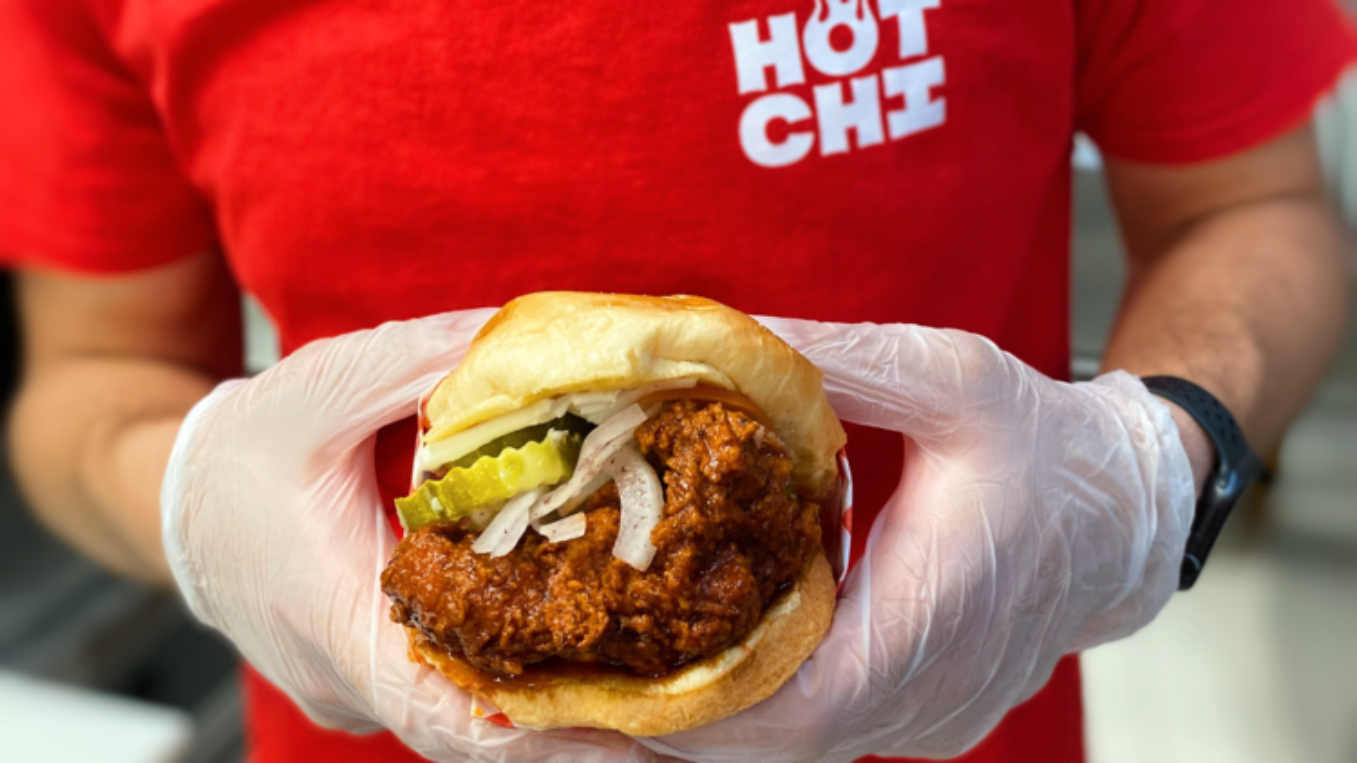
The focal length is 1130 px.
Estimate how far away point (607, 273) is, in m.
0.340
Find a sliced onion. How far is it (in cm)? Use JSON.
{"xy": [635, 507], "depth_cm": 28.9}
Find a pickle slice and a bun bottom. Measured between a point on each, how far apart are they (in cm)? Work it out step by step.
Pickle slice: at (491, 480), depth: about 27.6 cm
Bun bottom: at (666, 691), depth: about 28.7 cm
Gap across the image: about 6.9 cm
Depth gap = 28.7 - 27.6 = 1.1 cm
Total distance = sqrt(gap across the image^2 + depth gap^2) = sqrt(6.9^2 + 1.1^2) = 7.0 cm
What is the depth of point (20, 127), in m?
0.389
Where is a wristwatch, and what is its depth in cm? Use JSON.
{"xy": [1225, 469], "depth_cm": 36.5}
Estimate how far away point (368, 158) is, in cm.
33.1
